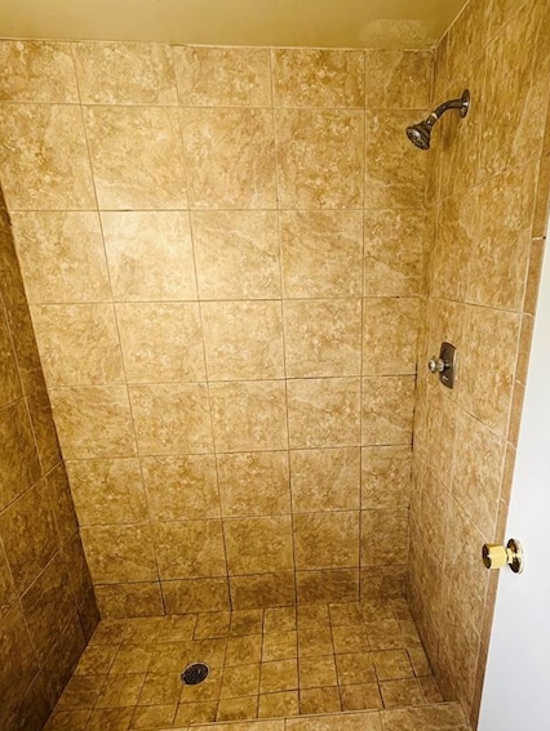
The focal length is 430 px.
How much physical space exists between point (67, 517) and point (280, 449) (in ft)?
2.91

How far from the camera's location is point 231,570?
6.06 feet

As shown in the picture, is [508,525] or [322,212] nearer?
[508,525]

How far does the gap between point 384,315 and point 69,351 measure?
46.2 inches

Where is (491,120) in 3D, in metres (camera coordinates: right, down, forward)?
(0.54, -0.58, 1.09)

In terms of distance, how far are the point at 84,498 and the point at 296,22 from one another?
1775mm

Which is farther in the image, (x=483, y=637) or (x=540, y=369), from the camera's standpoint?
(x=483, y=637)

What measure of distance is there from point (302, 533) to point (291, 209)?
4.24 feet

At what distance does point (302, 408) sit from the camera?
171 cm

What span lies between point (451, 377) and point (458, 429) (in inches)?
6.6

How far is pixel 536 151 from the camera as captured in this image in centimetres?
89

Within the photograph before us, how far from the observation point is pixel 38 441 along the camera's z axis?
163 centimetres

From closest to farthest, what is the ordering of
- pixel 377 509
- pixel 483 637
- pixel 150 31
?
pixel 483 637, pixel 150 31, pixel 377 509

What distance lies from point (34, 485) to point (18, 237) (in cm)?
84

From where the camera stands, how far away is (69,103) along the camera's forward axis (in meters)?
1.57

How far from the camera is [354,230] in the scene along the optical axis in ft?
5.21

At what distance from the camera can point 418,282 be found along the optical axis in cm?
161

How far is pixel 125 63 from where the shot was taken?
1545 millimetres

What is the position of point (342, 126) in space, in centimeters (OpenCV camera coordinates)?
(24, -77, 154)

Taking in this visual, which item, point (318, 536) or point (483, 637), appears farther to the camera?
point (318, 536)

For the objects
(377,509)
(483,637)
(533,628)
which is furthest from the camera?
(377,509)

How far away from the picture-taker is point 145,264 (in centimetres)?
164

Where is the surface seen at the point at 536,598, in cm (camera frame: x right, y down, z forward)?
(43, 39, 62)
